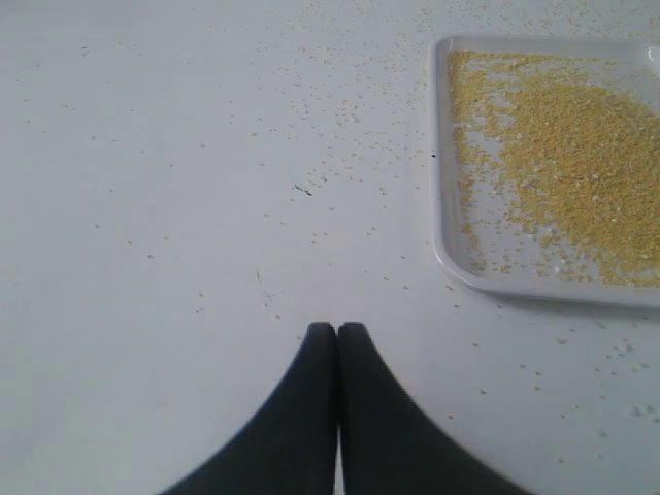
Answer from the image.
Question: Report the depth value at the spot at (350, 188). (Unit: m) Leave out the unit.
Answer: 0.324

Question: Which one is closer to the lens, the spot at (310, 365) or the spot at (430, 107), in this image?
Answer: spot at (310, 365)

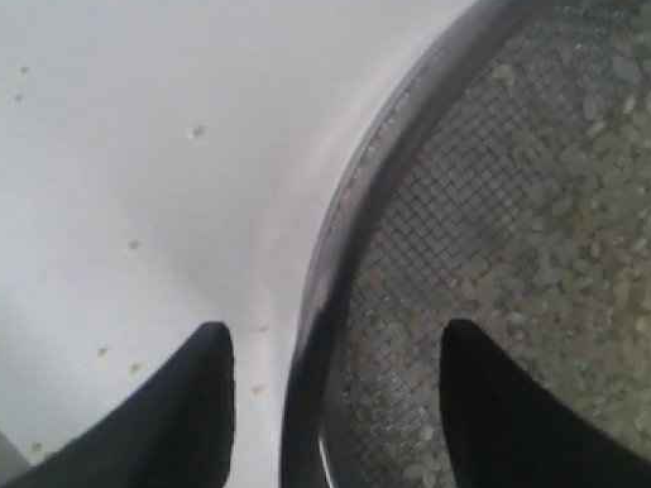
Question: Report the depth value at the spot at (231, 291). (Unit: m) Leave out the unit.
Answer: 0.137

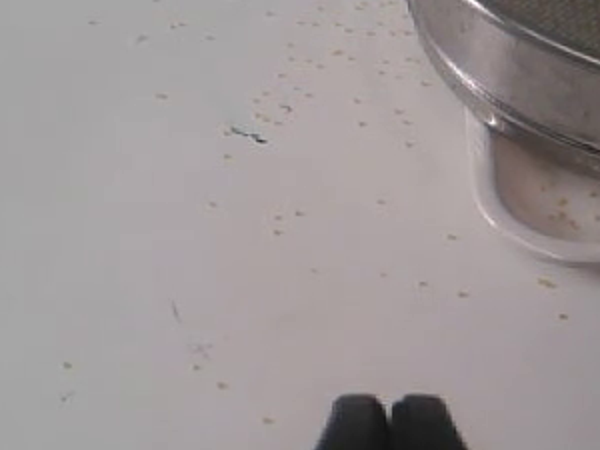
Question: Report the depth value at the spot at (237, 157). (Unit: m) Leave out the unit.
Answer: 0.315

